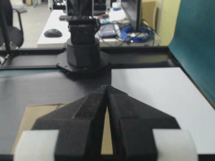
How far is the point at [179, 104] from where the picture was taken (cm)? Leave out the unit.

62.8

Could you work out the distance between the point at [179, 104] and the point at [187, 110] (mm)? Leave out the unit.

31

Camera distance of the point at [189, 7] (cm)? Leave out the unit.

77.3

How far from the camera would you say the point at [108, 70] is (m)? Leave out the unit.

0.829

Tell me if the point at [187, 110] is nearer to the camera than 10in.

No.

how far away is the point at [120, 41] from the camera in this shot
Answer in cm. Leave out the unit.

109.9

